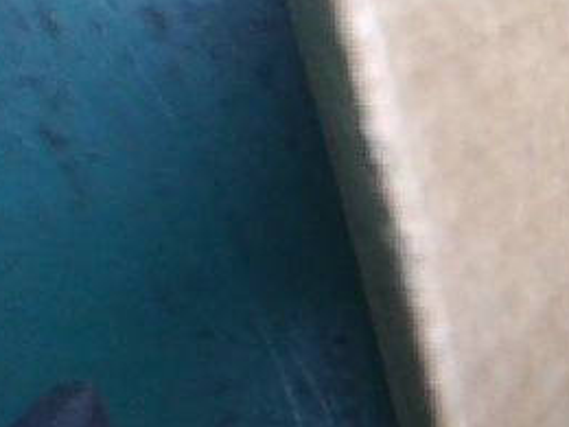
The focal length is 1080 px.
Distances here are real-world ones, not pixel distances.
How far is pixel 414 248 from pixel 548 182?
27 millimetres

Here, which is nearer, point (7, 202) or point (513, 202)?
point (513, 202)

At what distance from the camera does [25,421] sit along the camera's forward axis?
109 millimetres

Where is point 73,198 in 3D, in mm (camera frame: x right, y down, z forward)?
(-37, -3, 195)

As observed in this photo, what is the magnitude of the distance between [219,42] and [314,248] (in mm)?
41

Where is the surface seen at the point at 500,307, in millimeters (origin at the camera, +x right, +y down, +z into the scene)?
(19, 8, 96)

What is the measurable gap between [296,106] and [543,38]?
0.281ft

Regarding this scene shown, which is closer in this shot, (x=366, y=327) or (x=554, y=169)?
(x=554, y=169)

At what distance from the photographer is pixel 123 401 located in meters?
0.20

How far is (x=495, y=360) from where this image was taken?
0.309 ft

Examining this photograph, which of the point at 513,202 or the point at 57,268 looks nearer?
the point at 513,202

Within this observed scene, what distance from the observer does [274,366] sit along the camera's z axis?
0.667ft

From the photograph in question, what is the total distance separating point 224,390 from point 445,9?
4.89 inches

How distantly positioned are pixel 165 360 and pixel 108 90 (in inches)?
1.98

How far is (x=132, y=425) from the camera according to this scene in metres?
0.20

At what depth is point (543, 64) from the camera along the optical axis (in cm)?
11.0

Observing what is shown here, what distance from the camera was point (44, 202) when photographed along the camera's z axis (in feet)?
0.64

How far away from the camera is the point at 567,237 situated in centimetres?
11.0

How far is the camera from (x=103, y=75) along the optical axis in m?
0.19

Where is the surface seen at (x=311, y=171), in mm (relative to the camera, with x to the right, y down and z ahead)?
(5, -8, 196)
